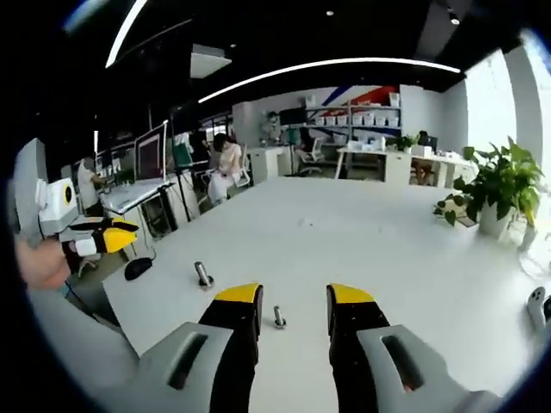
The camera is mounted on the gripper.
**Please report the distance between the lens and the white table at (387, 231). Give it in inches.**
19.6 inches

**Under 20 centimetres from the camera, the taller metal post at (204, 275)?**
No

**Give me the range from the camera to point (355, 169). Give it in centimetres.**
453.3 centimetres

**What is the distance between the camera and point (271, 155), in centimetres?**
375.7 centimetres

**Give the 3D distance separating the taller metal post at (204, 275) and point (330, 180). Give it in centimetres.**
90.8 centimetres

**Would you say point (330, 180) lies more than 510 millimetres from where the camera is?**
Yes

